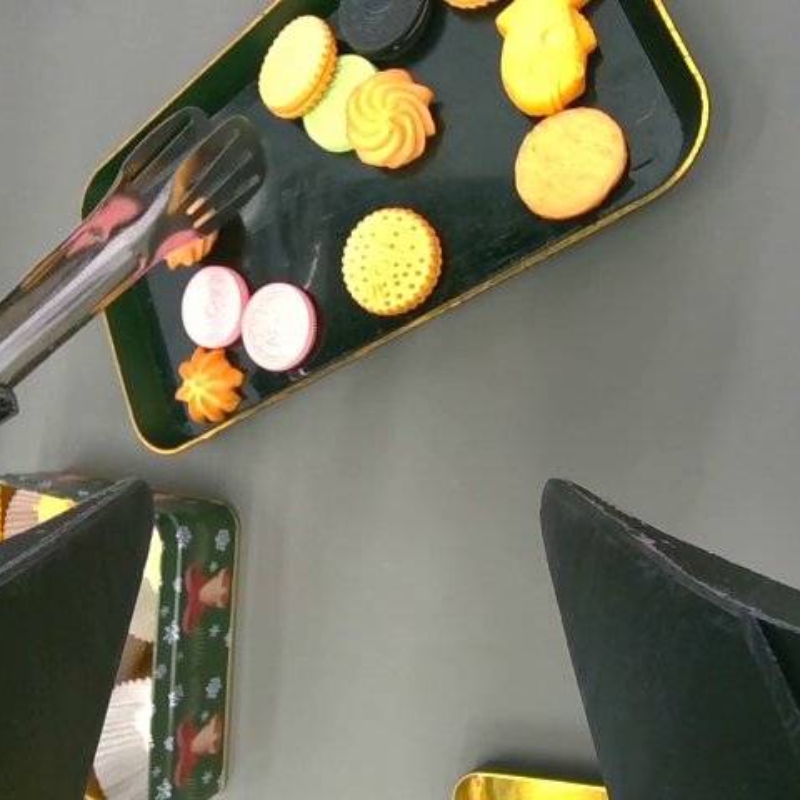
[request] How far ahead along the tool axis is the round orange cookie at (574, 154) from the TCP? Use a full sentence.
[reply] Projected onto the approach axis, the distance from the fingertips to the round orange cookie at (574, 154) comes to 15.8 centimetres.
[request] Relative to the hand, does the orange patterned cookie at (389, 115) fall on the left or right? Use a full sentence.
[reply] Measured against the claw, the orange patterned cookie at (389, 115) lies right.
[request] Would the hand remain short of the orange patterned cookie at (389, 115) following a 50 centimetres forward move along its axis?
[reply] no
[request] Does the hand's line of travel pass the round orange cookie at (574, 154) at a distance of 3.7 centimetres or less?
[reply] no
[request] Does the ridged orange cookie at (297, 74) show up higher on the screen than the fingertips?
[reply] Yes.
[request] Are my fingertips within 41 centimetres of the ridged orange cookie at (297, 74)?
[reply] yes
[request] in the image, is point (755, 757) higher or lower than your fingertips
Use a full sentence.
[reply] Point (755, 757) is lower in the image.
